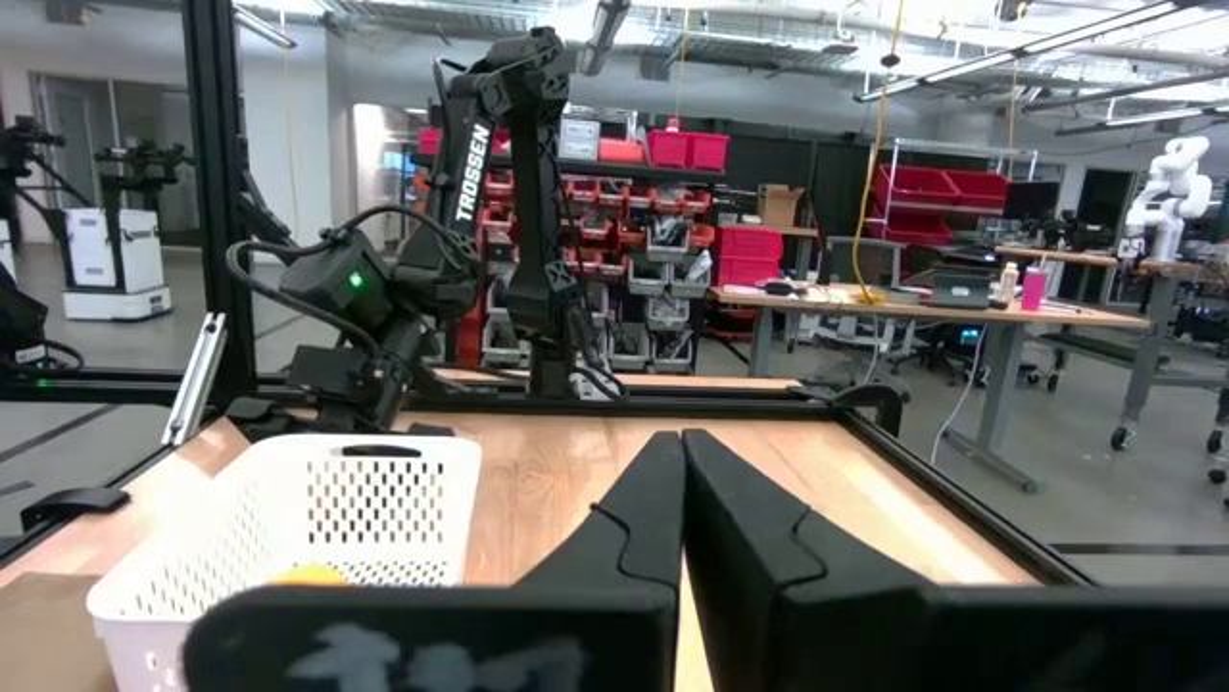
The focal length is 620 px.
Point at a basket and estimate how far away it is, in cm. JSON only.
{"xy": [304, 506], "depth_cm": 42.7}
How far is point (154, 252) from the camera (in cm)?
361.4
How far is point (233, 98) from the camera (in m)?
0.629
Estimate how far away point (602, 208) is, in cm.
223.5
